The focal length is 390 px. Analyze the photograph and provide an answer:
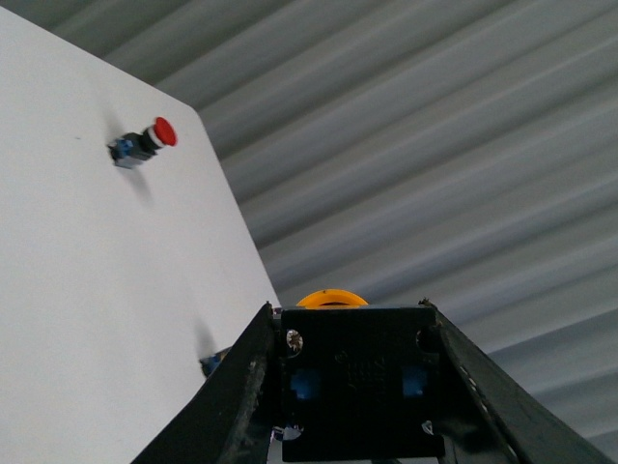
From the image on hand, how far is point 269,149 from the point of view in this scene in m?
0.993

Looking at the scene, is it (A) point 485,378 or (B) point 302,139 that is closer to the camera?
(A) point 485,378

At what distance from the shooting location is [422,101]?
36.24 inches

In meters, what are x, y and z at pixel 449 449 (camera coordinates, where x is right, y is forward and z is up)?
(0.028, 0.076, -0.042)

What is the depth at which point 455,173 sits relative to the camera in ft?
2.983

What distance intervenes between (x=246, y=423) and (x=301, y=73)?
1012mm

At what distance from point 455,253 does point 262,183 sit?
509 mm

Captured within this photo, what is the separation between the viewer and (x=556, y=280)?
34.63 inches

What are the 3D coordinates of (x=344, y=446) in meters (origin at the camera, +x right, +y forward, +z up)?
(0.007, 0.079, -0.043)

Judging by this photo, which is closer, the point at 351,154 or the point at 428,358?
the point at 428,358

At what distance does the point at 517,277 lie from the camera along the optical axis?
892mm

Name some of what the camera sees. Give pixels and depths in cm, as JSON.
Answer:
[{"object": "yellow button", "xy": [332, 297], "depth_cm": 11.7}, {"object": "white desk", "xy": [76, 289], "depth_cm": 33.2}]

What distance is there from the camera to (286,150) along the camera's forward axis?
984 mm

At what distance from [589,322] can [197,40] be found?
1.184 m

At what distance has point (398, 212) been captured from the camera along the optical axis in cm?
93.6

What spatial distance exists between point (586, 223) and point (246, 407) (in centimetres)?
102.5

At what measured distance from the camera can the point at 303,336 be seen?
0.268ft
